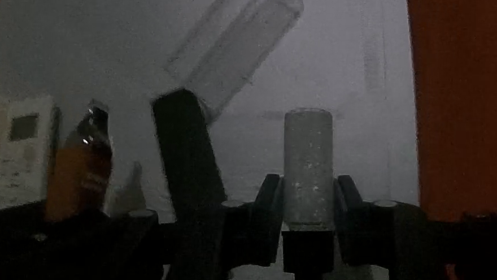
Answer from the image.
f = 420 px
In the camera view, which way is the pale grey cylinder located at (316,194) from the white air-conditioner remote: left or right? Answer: right
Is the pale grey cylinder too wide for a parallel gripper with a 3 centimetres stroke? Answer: no
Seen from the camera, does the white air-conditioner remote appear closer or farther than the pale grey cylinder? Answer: farther
